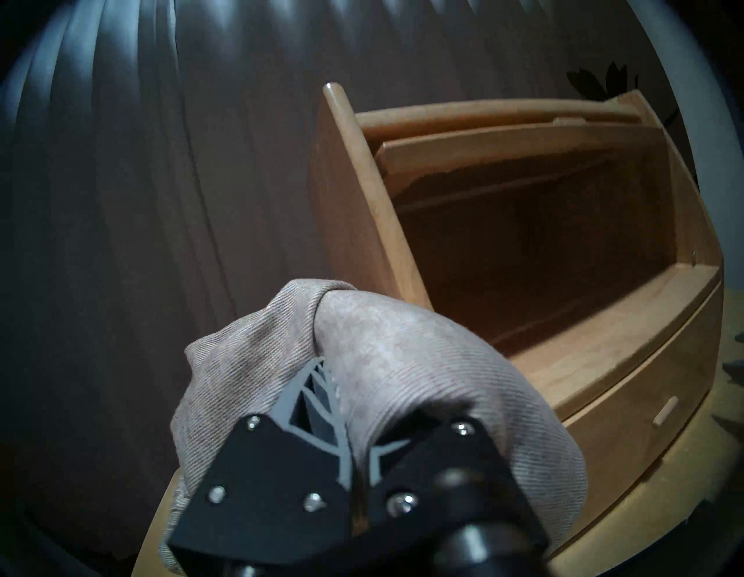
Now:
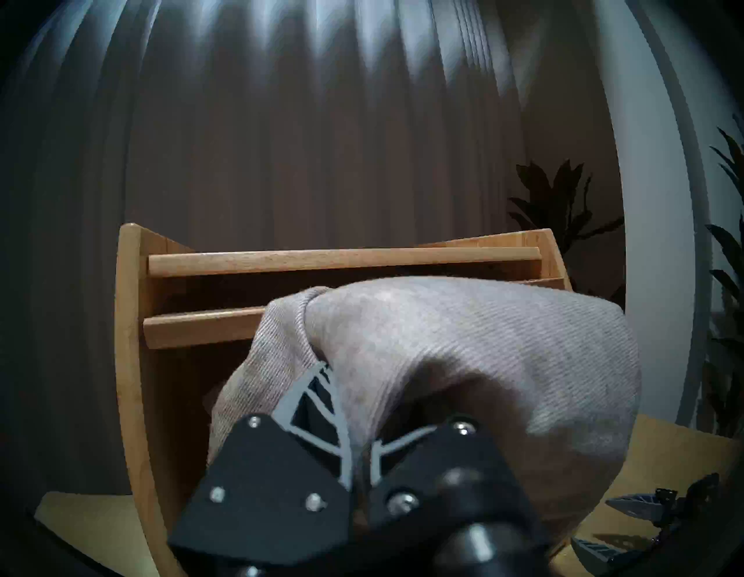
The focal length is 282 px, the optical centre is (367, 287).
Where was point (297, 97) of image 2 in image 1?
[335, 54]
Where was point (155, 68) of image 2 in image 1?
[193, 61]
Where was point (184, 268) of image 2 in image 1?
[382, 121]
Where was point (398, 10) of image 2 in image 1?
out of view
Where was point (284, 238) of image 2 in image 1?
hidden
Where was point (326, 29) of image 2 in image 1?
out of view
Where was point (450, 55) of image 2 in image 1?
out of view
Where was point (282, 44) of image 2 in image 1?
[305, 10]
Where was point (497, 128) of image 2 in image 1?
[535, 42]
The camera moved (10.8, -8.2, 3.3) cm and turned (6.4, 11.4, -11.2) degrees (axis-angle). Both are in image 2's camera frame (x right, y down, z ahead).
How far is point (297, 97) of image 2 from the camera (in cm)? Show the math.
In image 1: (335, 54)
Lens distortion: too large to triangulate
Depth by eye ~ 98.8 cm
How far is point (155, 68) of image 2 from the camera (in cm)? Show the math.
In image 1: (193, 61)
Lens distortion: too large to triangulate
Depth by eye ~ 76.5 cm
